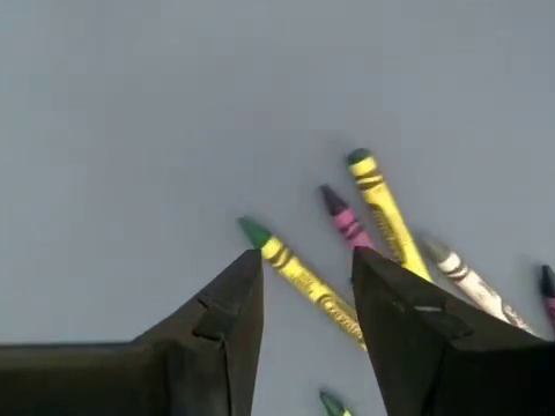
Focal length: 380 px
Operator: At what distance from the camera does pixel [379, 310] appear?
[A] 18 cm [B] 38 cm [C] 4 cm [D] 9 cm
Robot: [D] 9 cm
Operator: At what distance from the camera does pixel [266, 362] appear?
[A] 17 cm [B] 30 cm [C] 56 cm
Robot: [A] 17 cm
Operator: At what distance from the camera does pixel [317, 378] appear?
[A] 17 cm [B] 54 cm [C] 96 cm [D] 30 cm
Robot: [A] 17 cm
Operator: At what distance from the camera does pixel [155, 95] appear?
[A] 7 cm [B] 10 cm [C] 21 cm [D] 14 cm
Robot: [D] 14 cm
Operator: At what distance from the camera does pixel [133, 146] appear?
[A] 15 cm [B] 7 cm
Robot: [A] 15 cm
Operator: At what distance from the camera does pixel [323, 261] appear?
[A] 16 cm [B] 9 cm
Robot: [A] 16 cm
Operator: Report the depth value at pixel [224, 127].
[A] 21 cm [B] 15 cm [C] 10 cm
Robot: [B] 15 cm
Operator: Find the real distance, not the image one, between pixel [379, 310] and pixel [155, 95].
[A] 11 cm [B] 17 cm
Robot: [A] 11 cm
